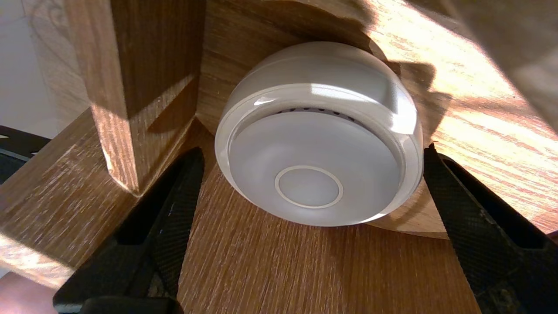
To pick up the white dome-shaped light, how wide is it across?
Around 7cm

